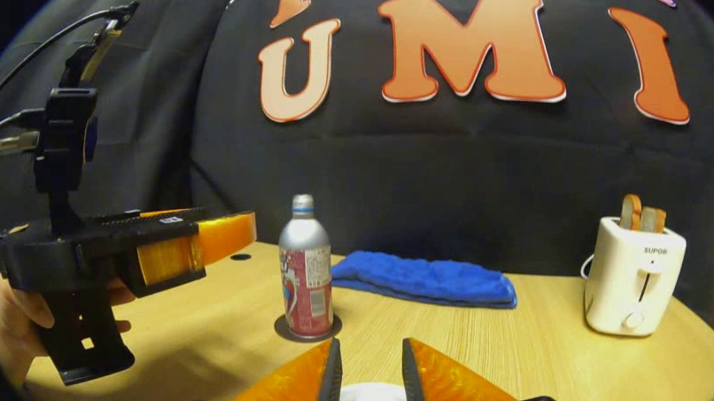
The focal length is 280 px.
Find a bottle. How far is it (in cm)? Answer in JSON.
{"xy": [306, 269], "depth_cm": 31.0}
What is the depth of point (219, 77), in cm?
80.6
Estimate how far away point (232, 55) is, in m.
0.763
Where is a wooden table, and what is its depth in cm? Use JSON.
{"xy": [550, 354], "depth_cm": 25.5}
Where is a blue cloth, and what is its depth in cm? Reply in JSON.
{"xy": [426, 278], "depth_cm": 49.3}
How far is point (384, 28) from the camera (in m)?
0.513
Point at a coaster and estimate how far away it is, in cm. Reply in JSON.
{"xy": [283, 328], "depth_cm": 35.0}
